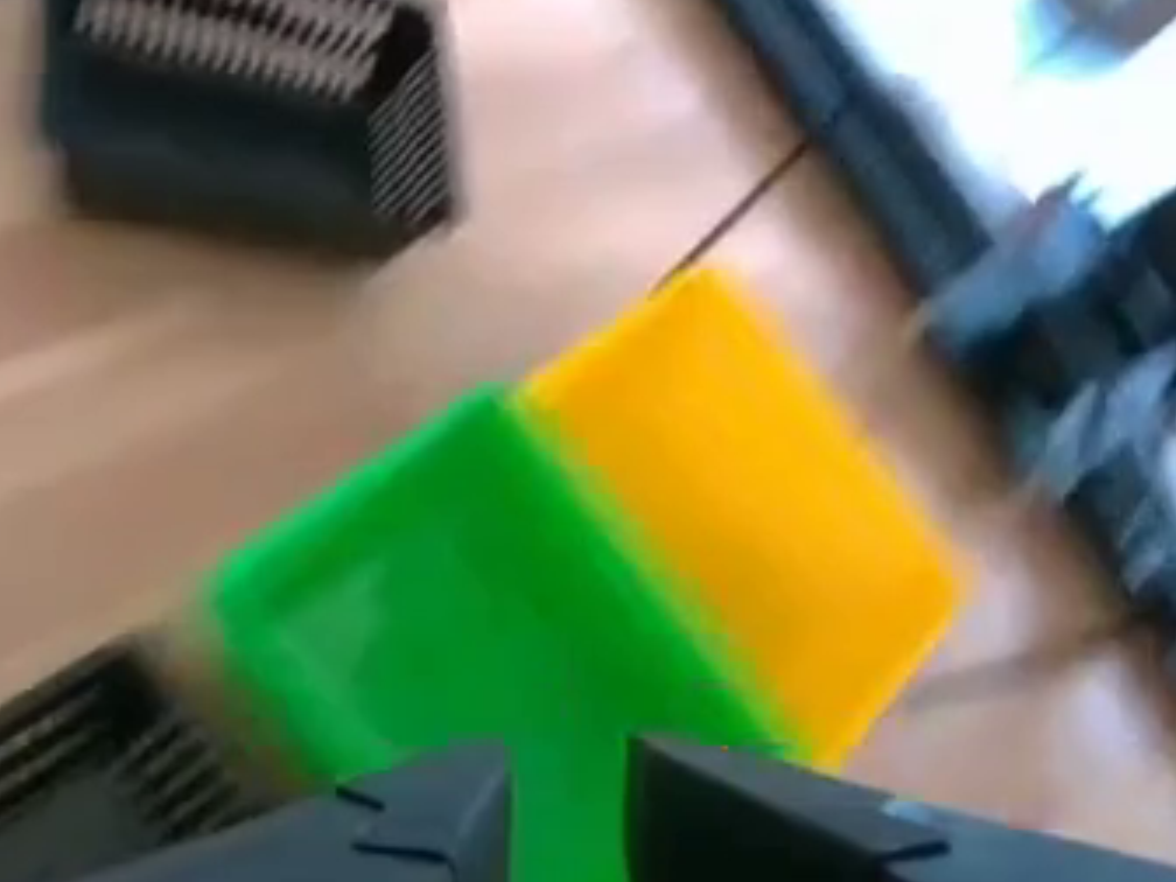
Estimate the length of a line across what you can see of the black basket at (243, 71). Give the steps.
Real span ≈ 16.2 cm
Edge pixels: (43, 101), (449, 112)
Span in pixels = √((449 - 43)² + (112 - 101)²) = 406 px
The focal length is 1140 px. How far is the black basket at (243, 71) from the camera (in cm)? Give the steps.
Depth = focal length × real span / span in pixels = 1140 × 16.2 / 406 = 45.5 cm
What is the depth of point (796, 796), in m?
0.08
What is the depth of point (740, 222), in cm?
62.9
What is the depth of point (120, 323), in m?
0.44
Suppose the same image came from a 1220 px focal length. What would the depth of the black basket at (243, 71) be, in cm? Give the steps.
Depth = focal length × real span / span in pixels = 1220 × 16.2 / 406 = 48.7 cm
